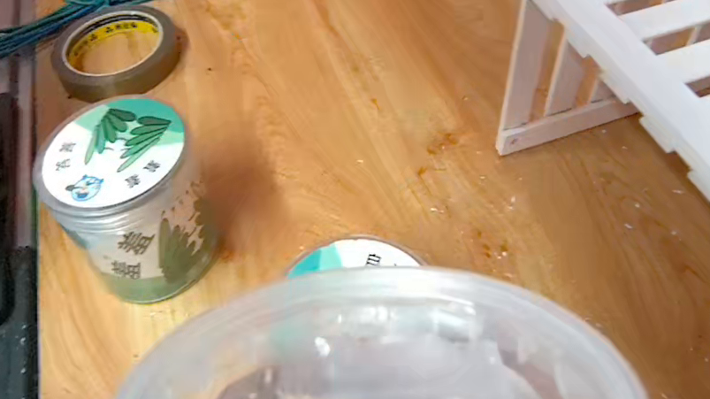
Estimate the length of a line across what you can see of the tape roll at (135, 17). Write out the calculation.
Physical span ≈ 10.4 cm
Edge pixels: (52, 62), (179, 41)
Span in pixels = √((179 − 52)² + (62 − 41)²) = 129 px
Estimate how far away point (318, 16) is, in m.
0.55
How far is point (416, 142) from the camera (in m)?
0.44
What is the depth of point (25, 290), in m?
0.38
